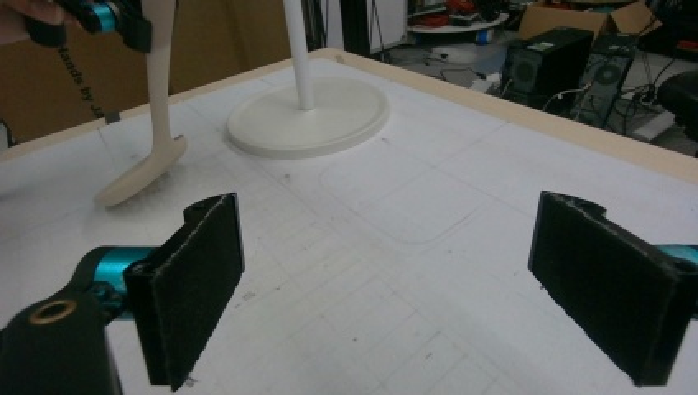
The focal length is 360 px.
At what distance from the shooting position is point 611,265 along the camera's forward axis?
71 millimetres

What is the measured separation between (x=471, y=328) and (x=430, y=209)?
0.11 m

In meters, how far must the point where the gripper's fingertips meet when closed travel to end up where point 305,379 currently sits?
0.13

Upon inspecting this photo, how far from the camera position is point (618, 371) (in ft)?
0.62

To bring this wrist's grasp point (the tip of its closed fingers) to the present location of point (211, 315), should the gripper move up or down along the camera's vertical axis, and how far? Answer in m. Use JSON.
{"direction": "down", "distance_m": 0.019}

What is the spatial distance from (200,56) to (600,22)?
2.02m

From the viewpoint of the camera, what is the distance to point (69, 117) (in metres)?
1.38

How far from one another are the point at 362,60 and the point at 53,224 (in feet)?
1.71

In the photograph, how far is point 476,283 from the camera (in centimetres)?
24.0

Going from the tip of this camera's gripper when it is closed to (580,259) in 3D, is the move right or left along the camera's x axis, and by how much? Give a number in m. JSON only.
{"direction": "right", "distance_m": 0.044}

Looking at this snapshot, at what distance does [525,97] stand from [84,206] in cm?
157.1

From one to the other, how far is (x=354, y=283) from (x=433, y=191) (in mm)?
122

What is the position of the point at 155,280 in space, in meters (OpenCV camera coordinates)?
(-0.034, 0.014, 0.062)

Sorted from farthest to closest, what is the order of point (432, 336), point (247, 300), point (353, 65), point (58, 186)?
point (353, 65) > point (58, 186) > point (247, 300) > point (432, 336)

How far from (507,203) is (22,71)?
1641 millimetres

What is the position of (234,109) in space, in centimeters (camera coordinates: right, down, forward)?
(-15.4, -12.1, 48.5)

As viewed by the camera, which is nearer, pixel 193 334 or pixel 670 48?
pixel 193 334

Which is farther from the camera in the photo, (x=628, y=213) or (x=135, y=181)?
(x=135, y=181)

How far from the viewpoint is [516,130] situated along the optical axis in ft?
1.29

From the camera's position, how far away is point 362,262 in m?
0.27

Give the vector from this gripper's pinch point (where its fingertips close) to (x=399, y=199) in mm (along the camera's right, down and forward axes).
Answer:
(37, -7, 206)

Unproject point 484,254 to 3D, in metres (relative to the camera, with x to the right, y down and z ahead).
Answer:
(0.100, 0.041, 0.260)

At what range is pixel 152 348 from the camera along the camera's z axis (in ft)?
0.21

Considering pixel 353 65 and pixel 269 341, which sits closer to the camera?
pixel 269 341

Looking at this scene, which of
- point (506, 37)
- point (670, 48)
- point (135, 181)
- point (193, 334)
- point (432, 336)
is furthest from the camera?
point (506, 37)

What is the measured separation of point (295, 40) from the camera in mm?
412

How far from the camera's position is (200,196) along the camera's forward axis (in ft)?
1.16
